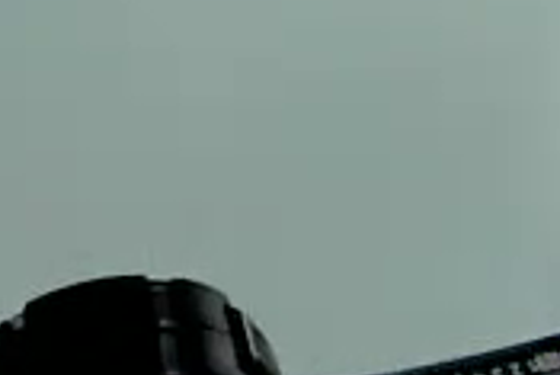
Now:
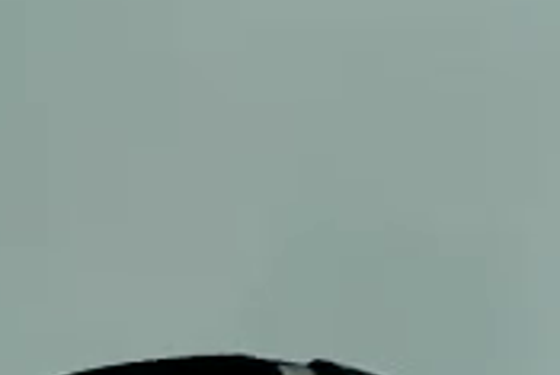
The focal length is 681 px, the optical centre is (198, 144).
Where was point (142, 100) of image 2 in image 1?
[93, 157]
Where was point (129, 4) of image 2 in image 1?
[78, 88]
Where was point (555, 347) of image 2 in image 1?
[404, 298]
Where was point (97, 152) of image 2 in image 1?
[65, 194]
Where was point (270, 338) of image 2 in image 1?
hidden
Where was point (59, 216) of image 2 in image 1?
[44, 239]
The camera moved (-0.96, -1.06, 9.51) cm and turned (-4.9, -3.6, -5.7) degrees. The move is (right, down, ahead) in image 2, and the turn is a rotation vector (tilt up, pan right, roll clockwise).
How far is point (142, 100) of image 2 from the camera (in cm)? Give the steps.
In image 1: (93, 157)
Lens distortion: small
Corrected for the turn = (93, 157) rotated by (4.9, 3.6, 5.7) degrees = (138, 91)
Shift in y = 91 - 100 = -9 px, too small to triangulate
Depth by eye ≈ 22.5 cm
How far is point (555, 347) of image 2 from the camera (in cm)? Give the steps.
In image 1: (404, 298)
Lens distortion: too large to triangulate
Depth by eye ≈ 18.4 cm
